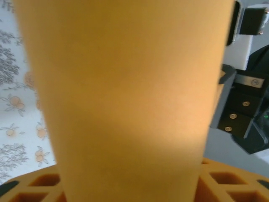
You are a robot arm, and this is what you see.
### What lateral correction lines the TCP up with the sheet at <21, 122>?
16 centimeters left

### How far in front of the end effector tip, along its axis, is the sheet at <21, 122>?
around 12 centimeters

